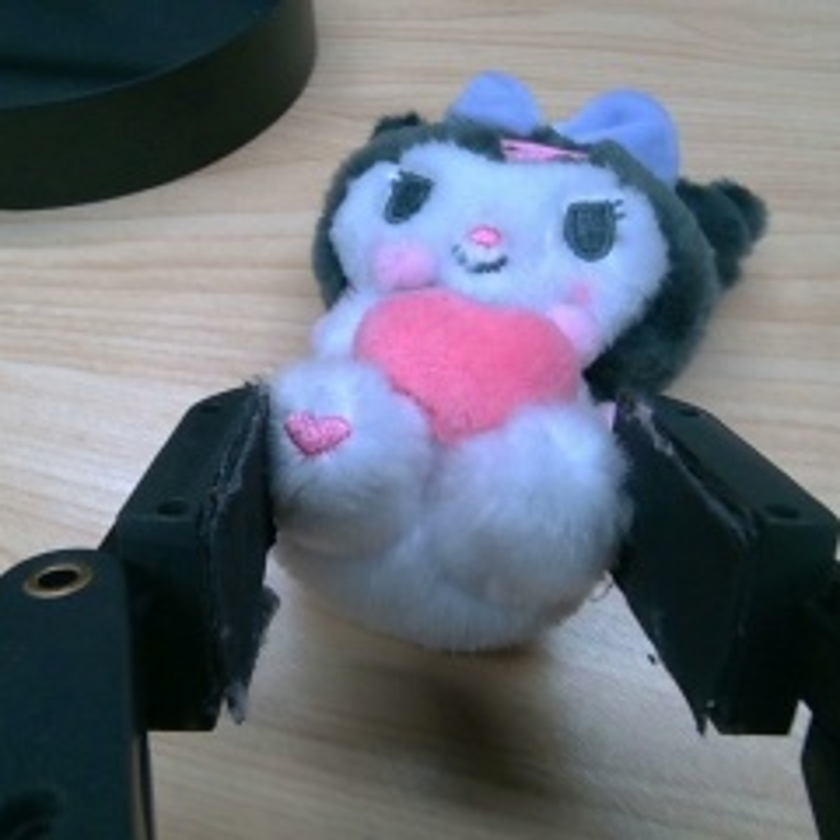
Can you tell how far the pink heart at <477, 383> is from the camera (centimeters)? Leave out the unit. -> 9.1
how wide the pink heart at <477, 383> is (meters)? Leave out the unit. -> 0.021
